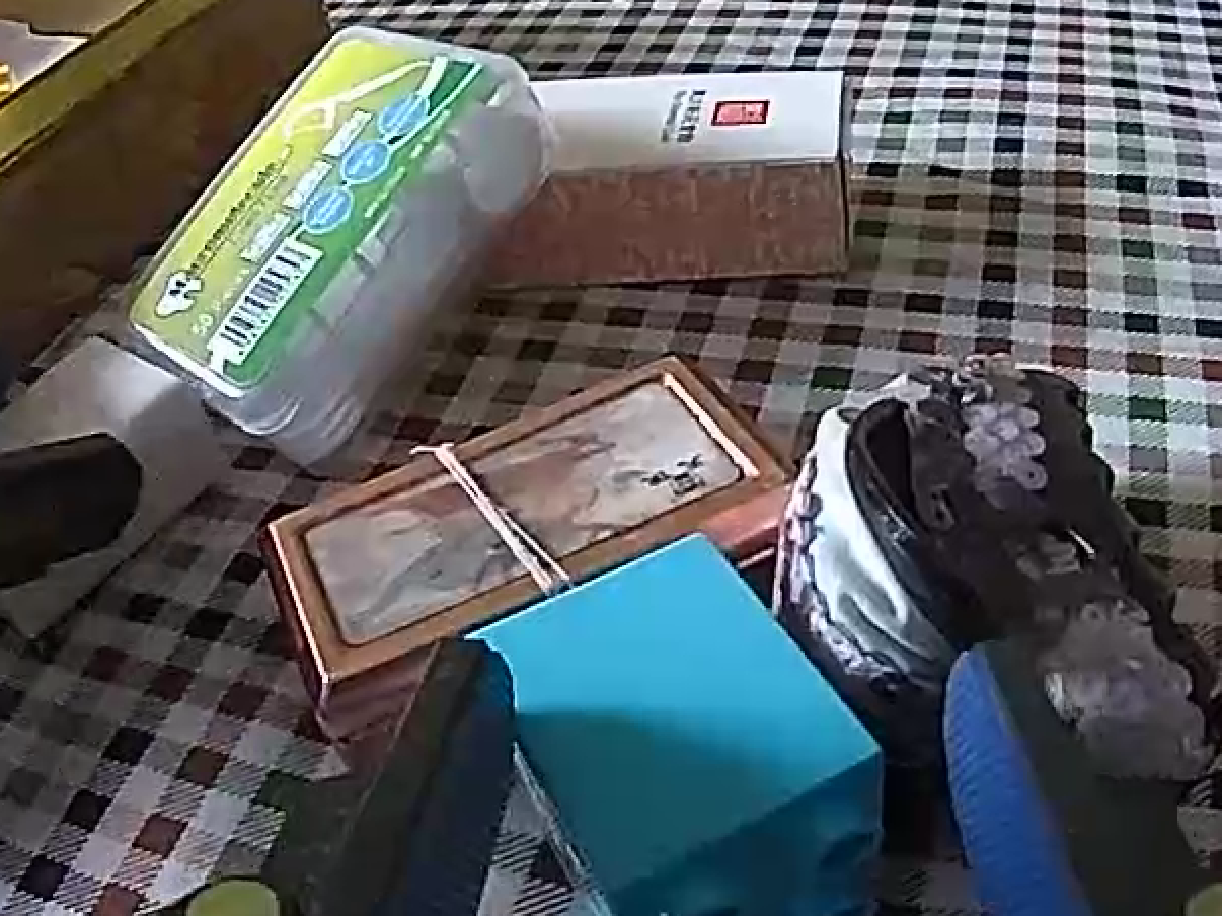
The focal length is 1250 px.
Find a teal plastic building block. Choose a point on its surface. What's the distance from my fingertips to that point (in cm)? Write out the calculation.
Where the fingertips would meet: pixel (733, 694), depth ≈ 12.9 cm
Teal plastic building block: pixel (702, 773), depth ≈ 11.7 cm
Ahead = object depth - fingertip depth = 11.7 - 12.9 = -1.2 cm
Right of the fingertips ≈ -0.3 cm
Down from the fingertips ≈ 0.5 cm
Total distance = √(ahead² + right² + down²) = √((-1.2)² + (-0.3)² + 0.5²) = 1.3 cm
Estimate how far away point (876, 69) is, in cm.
31.0
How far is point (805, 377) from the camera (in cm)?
21.5
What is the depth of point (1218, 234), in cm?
23.9
